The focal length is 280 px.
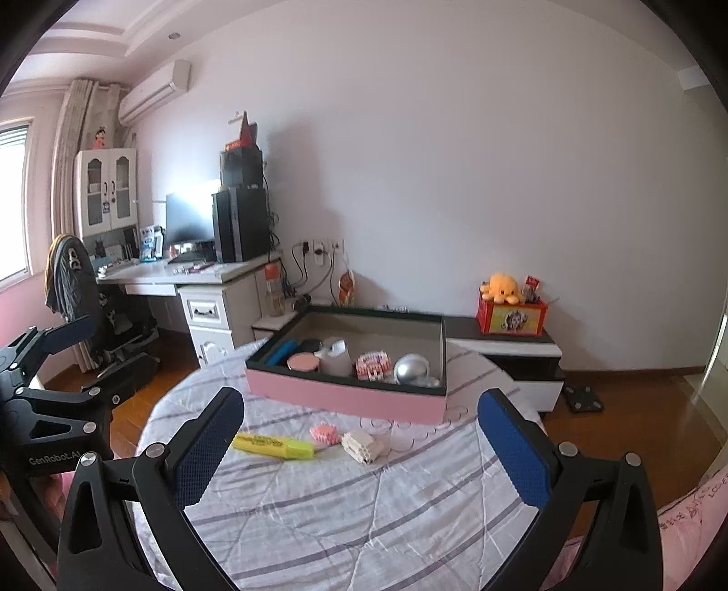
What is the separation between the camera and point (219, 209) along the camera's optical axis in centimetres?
116.3

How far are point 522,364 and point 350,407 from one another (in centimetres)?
105.4

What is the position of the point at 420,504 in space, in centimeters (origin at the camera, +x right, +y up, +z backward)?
(5.9, -18.5, -21.8)

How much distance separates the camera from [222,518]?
19.2cm

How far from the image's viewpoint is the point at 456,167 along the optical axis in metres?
1.184

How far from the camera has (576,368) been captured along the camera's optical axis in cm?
136.4

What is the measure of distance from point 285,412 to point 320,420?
5.1 cm

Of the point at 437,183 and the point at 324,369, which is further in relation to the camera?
the point at 437,183

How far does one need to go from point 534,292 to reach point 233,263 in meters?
1.544

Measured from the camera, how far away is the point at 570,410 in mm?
1157

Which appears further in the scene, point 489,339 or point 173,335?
point 173,335

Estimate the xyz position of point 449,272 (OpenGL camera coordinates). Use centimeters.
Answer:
(46.7, 20.2, -137.6)

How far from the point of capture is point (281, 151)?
134.1cm

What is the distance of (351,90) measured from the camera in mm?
1143

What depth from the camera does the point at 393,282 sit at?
146.4 centimetres

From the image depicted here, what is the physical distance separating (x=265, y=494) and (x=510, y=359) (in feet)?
3.731

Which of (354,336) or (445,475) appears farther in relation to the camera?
(354,336)

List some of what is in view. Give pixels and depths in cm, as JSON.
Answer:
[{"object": "white desk", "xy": [191, 277], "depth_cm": 110.5}, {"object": "silver ball", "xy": [412, 369], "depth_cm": 34.6}, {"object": "low cabinet", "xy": [514, 346], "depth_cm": 110.1}, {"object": "striped round table", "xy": [364, 509], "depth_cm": 21.8}, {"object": "pink box", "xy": [346, 400], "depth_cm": 34.8}, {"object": "yellow highlighter", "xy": [273, 446], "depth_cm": 28.3}]
